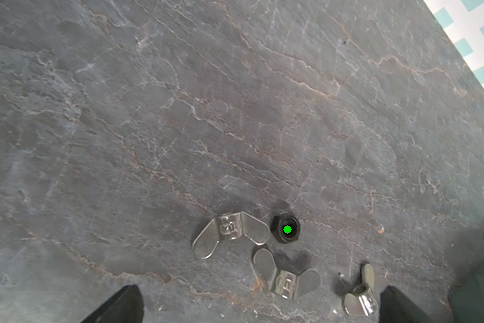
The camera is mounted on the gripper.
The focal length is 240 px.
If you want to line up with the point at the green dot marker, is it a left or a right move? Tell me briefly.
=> Right, no doubt.
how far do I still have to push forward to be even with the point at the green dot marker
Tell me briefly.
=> Roughly 9.3 centimetres ahead of the tips.
